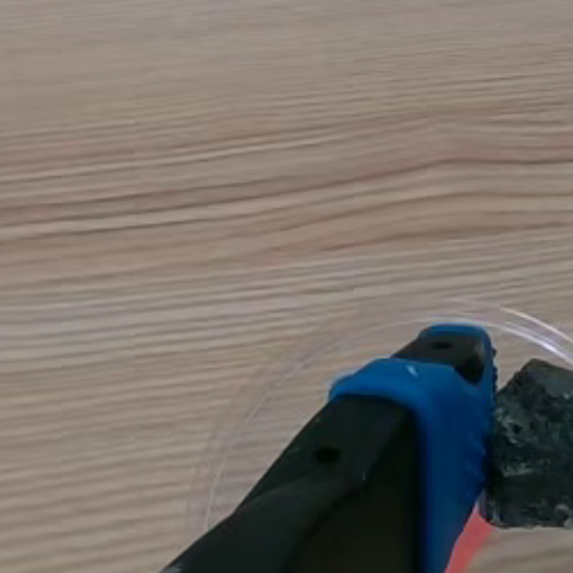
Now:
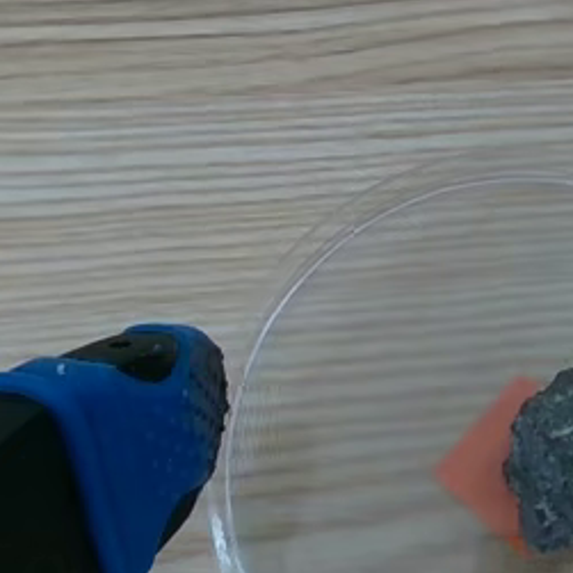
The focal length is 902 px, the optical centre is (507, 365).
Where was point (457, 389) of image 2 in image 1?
hidden
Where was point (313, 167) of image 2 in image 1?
[266, 318]
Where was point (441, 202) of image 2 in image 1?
[364, 339]
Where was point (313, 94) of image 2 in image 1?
[265, 262]
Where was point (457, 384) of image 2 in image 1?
hidden
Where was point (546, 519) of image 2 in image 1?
moved
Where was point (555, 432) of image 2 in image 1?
moved
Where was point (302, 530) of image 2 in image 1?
out of view
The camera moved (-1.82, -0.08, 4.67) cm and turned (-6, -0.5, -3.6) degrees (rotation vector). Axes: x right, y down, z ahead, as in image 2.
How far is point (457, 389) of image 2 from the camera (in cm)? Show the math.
In image 1: hidden, so can't triangulate
Estimated depth: about 14.5 cm
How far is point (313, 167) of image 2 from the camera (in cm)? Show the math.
In image 1: (266, 318)
Lens distortion: small
With the camera's turn undone = (266, 318) rotated by (6, 0.5, 3.6) degrees = (278, 208)
Disparity in y = 208 - 167 = 41 px
Pixels from centre = 208 - 365 = -157 px
Depth = (focal length * move down - pixels from centre * move ahead) / disparity = (902 * (-0.08) - (-157) * 4.67) / 41 = (-72.16 - (-733.19)) / 41 = 661.03 / 41 = 16.1 cm
